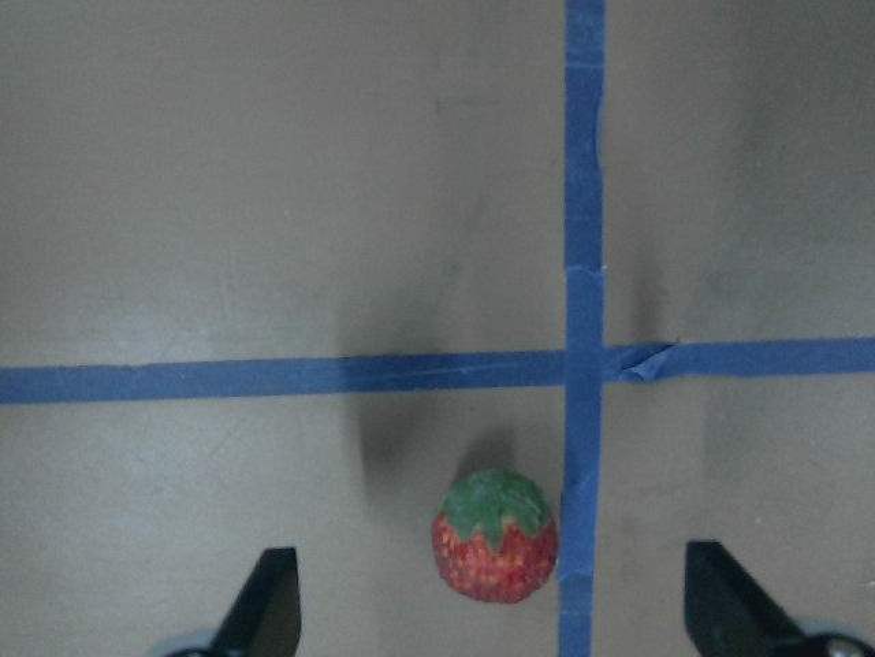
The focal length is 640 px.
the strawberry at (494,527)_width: 3.0 cm
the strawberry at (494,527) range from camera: 15.0 cm
